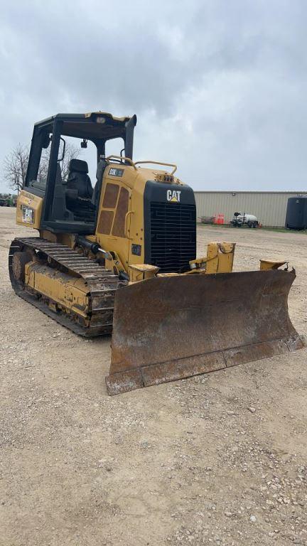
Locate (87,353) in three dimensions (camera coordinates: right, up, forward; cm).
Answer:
(-79, -96, 509)

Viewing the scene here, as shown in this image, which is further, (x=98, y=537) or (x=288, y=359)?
(x=288, y=359)

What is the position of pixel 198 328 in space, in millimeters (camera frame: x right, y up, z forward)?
(519, -642, 4891)

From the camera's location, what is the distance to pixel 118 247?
6.06 m

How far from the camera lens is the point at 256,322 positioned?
17.6 feet

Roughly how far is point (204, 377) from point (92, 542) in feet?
7.70

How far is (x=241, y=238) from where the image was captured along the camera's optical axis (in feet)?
72.3

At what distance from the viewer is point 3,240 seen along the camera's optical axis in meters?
16.4

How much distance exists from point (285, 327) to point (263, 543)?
11.4 ft

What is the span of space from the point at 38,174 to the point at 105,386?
5.02 m

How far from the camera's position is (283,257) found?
597 inches

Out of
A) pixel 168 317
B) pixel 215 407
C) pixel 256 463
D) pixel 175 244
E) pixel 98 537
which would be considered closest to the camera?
pixel 98 537

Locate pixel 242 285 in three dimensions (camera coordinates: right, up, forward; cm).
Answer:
(110, -15, 522)

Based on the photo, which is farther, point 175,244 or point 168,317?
point 175,244

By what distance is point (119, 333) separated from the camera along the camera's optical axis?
4.38 m

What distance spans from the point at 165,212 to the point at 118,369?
8.00ft

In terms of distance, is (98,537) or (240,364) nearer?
(98,537)

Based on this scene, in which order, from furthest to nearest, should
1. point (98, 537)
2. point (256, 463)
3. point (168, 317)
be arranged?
point (168, 317) > point (256, 463) > point (98, 537)

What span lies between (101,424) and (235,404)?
1.29 m

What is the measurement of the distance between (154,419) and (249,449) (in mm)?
819

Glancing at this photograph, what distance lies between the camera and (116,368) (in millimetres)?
4188

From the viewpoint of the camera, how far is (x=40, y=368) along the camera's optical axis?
15.0ft

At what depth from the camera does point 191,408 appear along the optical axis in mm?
3875
